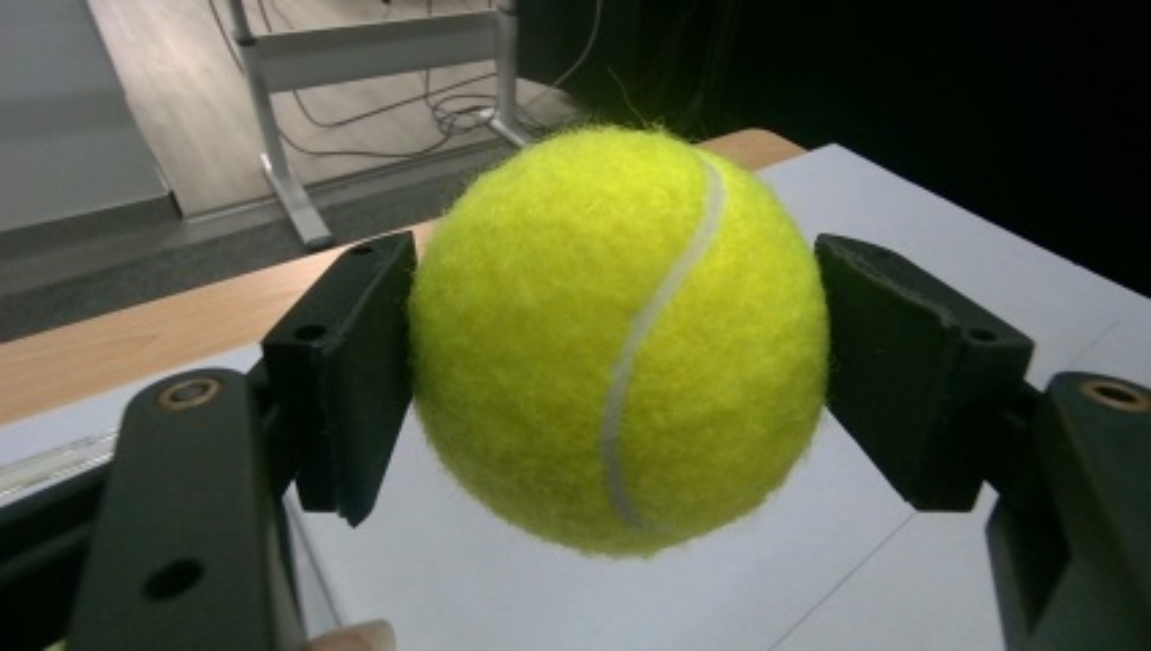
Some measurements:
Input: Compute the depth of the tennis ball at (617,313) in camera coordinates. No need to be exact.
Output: 8 cm.
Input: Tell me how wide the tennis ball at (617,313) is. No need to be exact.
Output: 7 cm.
